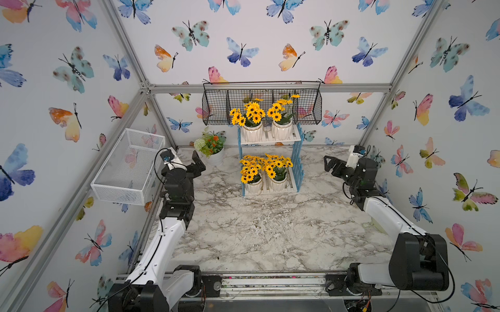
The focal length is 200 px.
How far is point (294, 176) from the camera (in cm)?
106.4
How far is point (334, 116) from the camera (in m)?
1.110
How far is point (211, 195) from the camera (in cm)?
101.4
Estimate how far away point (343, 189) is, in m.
0.788
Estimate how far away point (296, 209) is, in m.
0.964
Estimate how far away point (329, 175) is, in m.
1.094
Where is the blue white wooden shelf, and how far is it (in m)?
(288, 149), 1.223 m
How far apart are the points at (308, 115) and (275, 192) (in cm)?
47.9
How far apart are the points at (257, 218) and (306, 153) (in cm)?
52.2
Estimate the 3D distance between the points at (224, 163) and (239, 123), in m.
0.416
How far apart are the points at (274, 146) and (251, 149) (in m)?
0.145
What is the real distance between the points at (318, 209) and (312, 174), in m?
0.217
